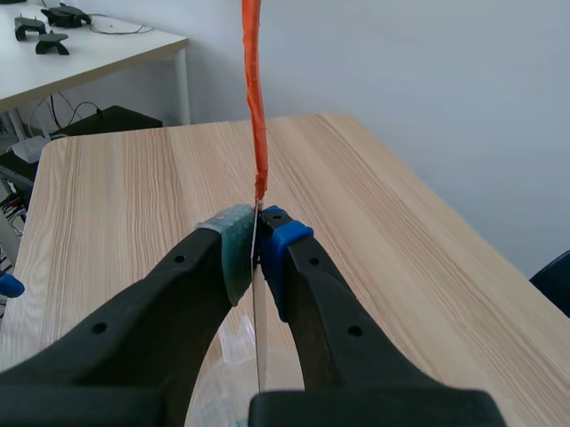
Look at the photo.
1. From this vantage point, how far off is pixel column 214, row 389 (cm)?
32.1 centimeters
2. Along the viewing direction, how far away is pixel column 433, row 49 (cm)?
85.0 centimeters
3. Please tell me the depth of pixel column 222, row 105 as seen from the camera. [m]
1.380 meters
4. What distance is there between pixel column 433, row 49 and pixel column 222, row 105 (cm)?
81.8 centimeters
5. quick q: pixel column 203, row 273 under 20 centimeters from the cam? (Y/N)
Y
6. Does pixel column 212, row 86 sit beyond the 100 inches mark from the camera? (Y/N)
N
